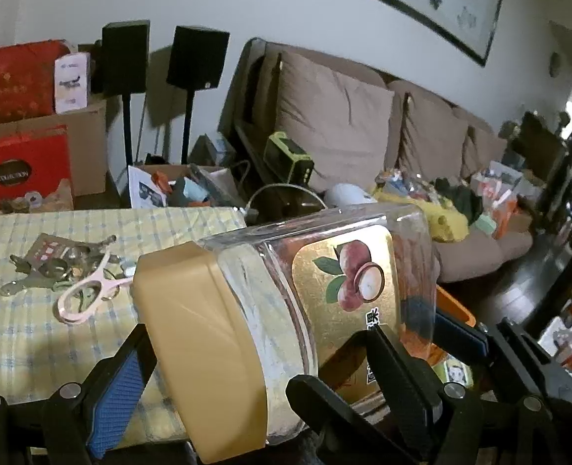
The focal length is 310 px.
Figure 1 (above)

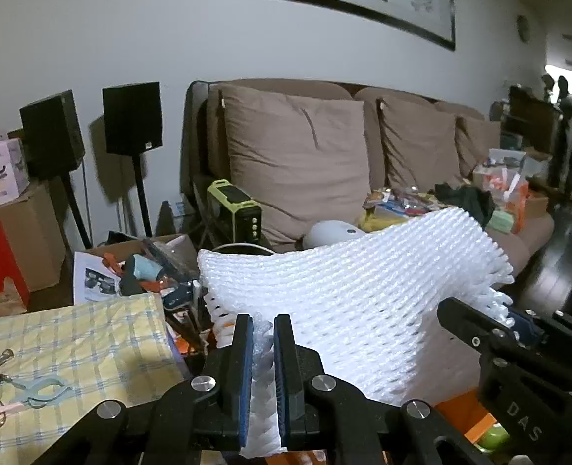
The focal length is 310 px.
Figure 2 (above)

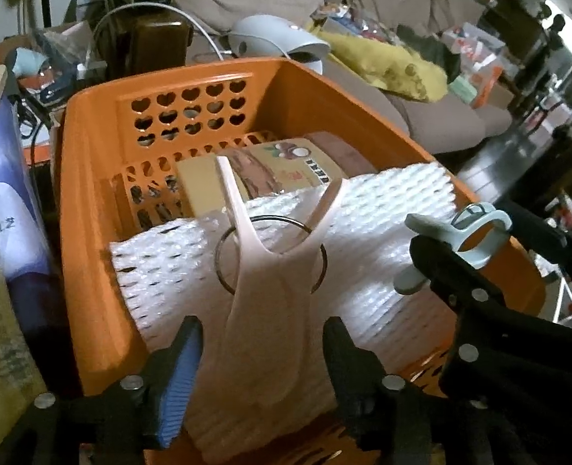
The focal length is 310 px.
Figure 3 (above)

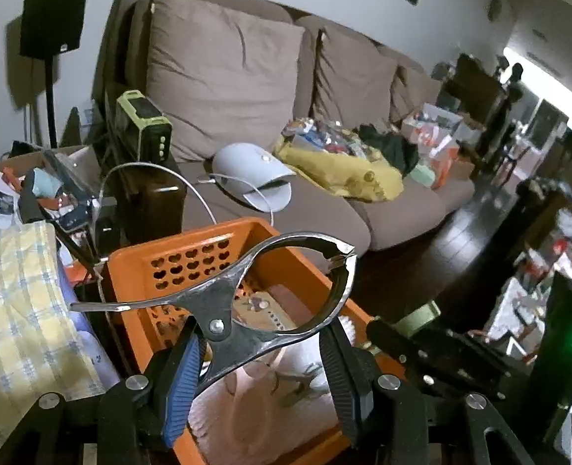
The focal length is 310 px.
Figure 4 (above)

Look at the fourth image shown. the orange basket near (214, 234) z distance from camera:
437 mm
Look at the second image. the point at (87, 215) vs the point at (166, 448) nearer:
the point at (166, 448)
